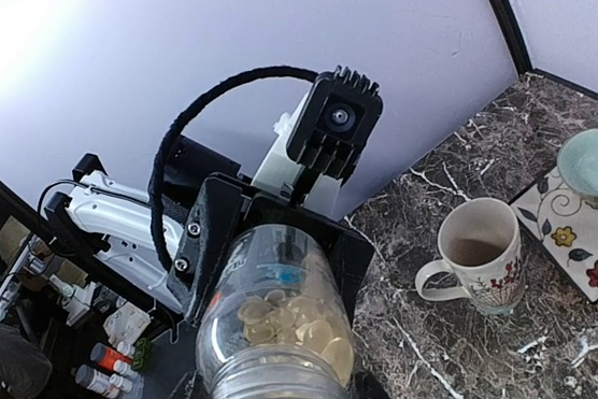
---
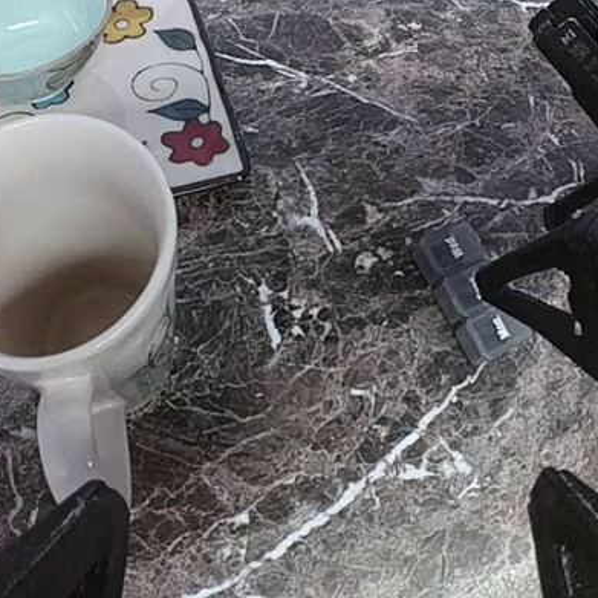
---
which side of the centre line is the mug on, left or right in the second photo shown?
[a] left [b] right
a
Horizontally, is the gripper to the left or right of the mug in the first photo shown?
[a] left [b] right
a
